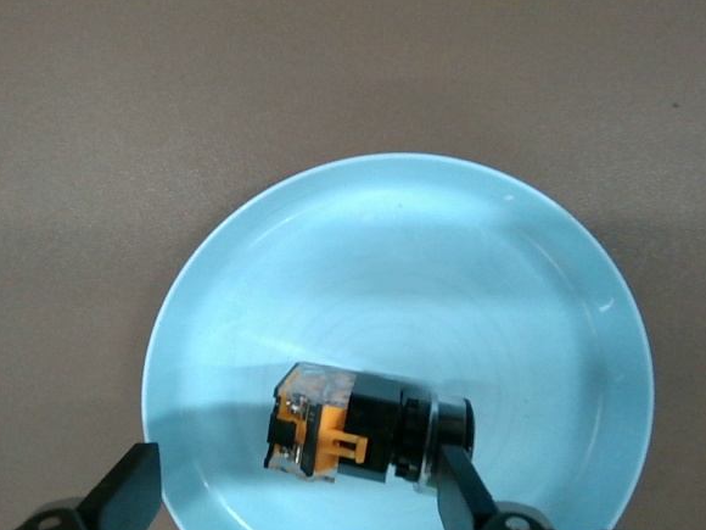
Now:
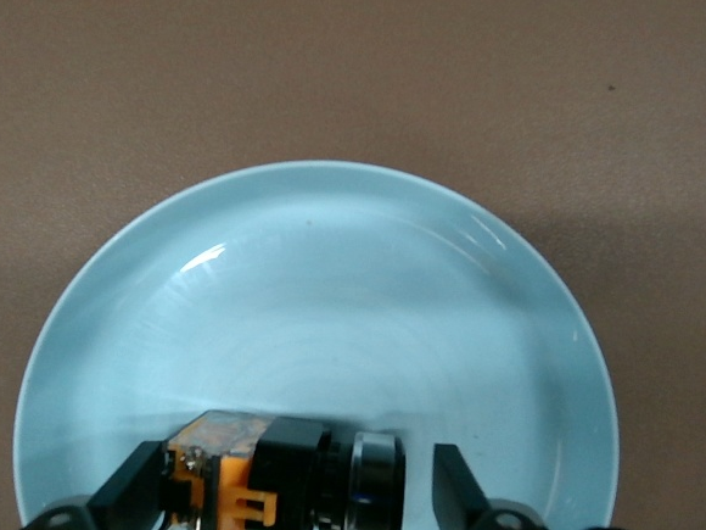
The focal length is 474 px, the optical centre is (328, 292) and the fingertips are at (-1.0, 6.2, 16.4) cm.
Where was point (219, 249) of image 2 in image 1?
[319, 224]
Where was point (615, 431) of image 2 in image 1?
[650, 408]
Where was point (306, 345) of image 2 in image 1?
[386, 312]
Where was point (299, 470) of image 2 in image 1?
[387, 420]
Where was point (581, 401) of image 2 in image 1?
[623, 379]
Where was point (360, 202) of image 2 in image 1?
[448, 192]
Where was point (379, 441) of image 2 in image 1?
[451, 401]
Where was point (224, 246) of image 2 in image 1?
[323, 222]
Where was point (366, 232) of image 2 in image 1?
[450, 218]
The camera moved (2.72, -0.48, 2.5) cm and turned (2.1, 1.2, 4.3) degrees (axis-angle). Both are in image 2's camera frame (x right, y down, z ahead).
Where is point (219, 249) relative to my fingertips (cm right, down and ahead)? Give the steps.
Match in image 1: (319, 224)
Lens distortion: small
With the camera's turn undone = (319, 224) rotated by (-2.1, -1.2, -4.3) degrees = (305, 243)
Parallax in x = 305 - 219 = 86 px
Pixels from centre = 305 - 328 = -23 px
Depth = (focal length · move right - pixels from centre · move ahead) / parallax = (474 · 2.72 - (-23) · 2.5) / 86 = (1289.28 - (-57.5)) / 86 = 1346.78 / 86 = 15.7 cm
Right of the camera = (x - centre x) · depth / focal length = (219 - 328) · 15.7 / 474 = -3.6 cm
Down from the camera = (y - centre y) · depth / focal length = (249 - 292) · 15.7 / 474 = -1.4 cm
Offset = (right, down, depth) - fingertips = (-3.6, -1.4, 15.7) - (-1.0, 6.2, 16.4) = (-2.6, -7.6, -0.7) cm
Between the fingers? no
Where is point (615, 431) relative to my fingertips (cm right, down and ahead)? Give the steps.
Match in image 1: (650, 408)
Lens distortion: small
With the camera's turn undone = (650, 408) rotated by (-2.1, -1.2, -4.3) degrees = (647, 401)
Parallax in x = 647 - 615 = 32 px
Pixels from centre = 647 - 328 = 319 px
Depth = (focal length · move right - pixels from centre · move ahead) / parallax = (474 · 2.72 - 319 · 2.5) / 32 = (1289.28 - 797.5) / 32 = 491.78 / 32 = 15.4 cm
Right of the camera = (x - centre x) · depth / focal length = (615 - 328) · 15.4 / 474 = 9.3 cm
Down from the camera = (y - centre y) · depth / focal length = (431 - 292) · 15.4 / 474 = 4.5 cm
Offset = (right, down, depth) - fingertips = (9.3, 4.5, 15.4) - (-1.0, 6.2, 16.4) = (10.3, -1.7, -1.0) cm
Between the fingers? no
